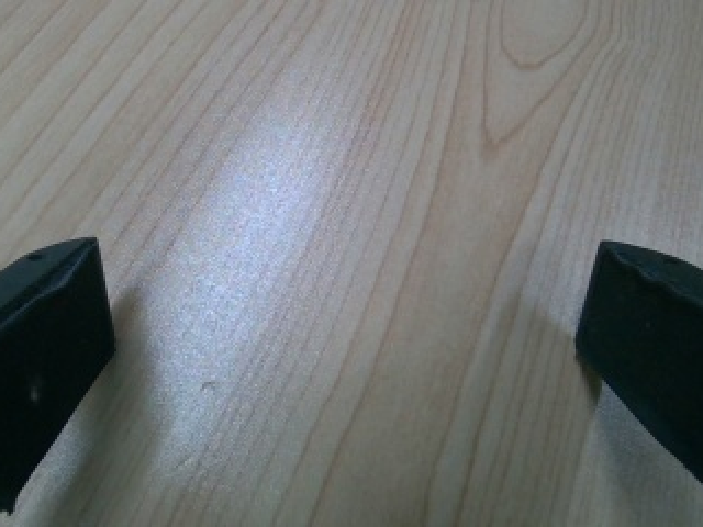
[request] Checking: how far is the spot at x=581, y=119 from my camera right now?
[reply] ~123 mm
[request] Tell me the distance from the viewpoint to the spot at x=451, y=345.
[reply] ~98 mm
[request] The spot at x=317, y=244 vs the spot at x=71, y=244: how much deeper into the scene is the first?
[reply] ~28 mm
